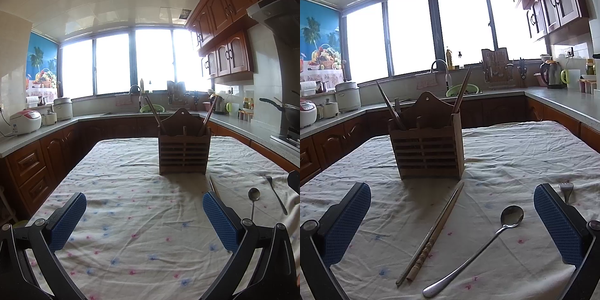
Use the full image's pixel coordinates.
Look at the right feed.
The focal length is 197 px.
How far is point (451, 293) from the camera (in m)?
0.15
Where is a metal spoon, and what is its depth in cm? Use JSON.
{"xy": [512, 216], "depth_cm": 24.9}
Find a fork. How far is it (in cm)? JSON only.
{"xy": [567, 189], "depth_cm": 27.7}
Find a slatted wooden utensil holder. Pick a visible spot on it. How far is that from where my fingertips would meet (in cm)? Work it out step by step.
Where the fingertips would meet: pixel (452, 180), depth ≈ 12.9 cm
Slatted wooden utensil holder: pixel (429, 145), depth ≈ 40.0 cm
Ahead = object depth - fingertip depth = 40.0 - 12.9 = 27.1 cm
Right of the fingertips ≈ -4.6 cm
Down from the fingertips ≈ 0.3 cm
Straight-line distance = √(ahead² + right² + down²) = √(27.1² + (-4.6)² + 0.3²) = 27.5 cm
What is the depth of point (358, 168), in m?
0.51
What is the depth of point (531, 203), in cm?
28.6
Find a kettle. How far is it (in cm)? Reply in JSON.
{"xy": [550, 73], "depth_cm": 146.7}
